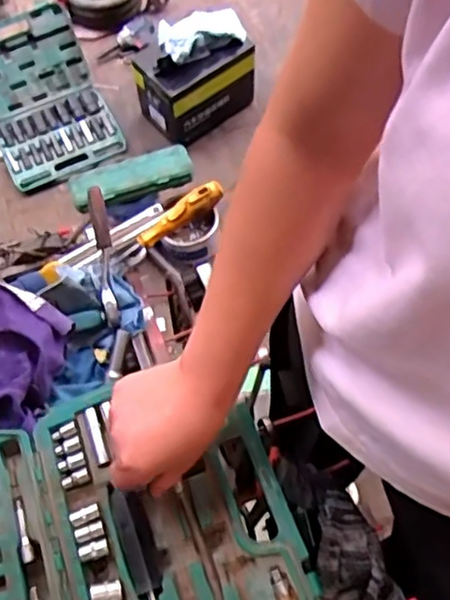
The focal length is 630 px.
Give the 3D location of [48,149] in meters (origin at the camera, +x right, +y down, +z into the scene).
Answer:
(-0.454, -0.386, 1.547)

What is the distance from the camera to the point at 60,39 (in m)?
1.579

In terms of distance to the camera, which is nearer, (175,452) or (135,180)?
(175,452)

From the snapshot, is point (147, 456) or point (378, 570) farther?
point (378, 570)

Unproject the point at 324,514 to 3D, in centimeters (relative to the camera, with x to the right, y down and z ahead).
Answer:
(8.3, 17.9, 57.1)

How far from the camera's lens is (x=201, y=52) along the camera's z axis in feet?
4.892

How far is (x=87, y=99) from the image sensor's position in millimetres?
1611

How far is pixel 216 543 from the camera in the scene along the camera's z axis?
555 millimetres

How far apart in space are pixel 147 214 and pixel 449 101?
51.2 centimetres

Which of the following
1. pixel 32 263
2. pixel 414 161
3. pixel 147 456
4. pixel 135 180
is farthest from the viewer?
pixel 135 180

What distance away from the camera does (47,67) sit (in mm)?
1564

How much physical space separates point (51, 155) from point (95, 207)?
38.04 inches

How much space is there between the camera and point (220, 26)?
150.9 cm

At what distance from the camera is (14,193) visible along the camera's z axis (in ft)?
4.940

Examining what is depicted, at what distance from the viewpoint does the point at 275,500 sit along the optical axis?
553 millimetres

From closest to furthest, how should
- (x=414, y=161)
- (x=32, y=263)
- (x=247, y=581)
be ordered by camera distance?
(x=414, y=161)
(x=247, y=581)
(x=32, y=263)

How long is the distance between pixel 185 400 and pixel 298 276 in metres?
0.128

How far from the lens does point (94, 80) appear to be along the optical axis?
162.0cm

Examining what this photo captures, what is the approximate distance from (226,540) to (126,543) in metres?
0.083

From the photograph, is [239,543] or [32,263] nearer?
[239,543]

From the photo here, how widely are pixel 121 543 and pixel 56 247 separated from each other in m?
0.318

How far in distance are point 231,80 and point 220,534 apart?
1.245 meters

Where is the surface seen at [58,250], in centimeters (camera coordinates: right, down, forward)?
(-18.9, -5.6, 69.6)
